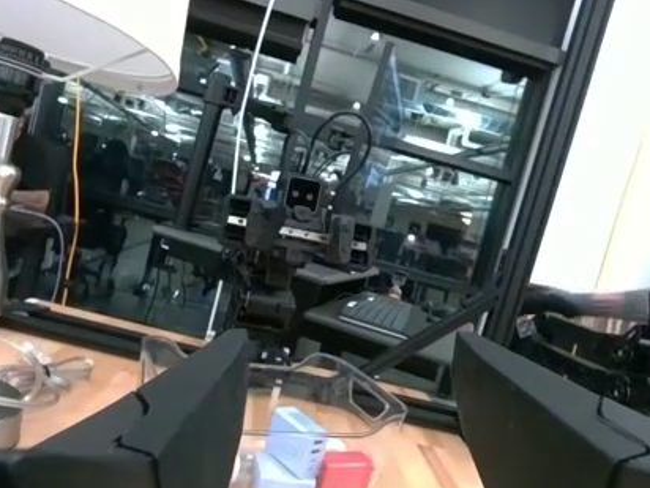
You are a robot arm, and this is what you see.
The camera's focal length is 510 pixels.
Prompt: Give me the range from the camera to point (575, 449). Tell me briefly.
Response: The camera is separated from point (575, 449) by 6.5 centimeters.

Prompt: Depth-wise, which is further back, point (243, 18) or point (463, 466)? Use a full sentence.
Response: Of point (243, 18) and point (463, 466), the more distant from the viewpoint is point (243, 18).

Prompt: Distance of point (227, 469) from the lens? Use a full sentence.
Response: Relative to the camera, point (227, 469) sits at a depth of 8.8 centimeters.

Prompt: Could you estimate how far point (403, 356) is from the camera? Tell me briefly.
Response: The camera depth at point (403, 356) is 77.1 centimeters.

Prompt: How far do you reckon point (243, 18) is from point (227, 469)? Use a full sentence.
Response: The vector from point (243, 18) to point (227, 469) has a length of 271.2 centimeters.

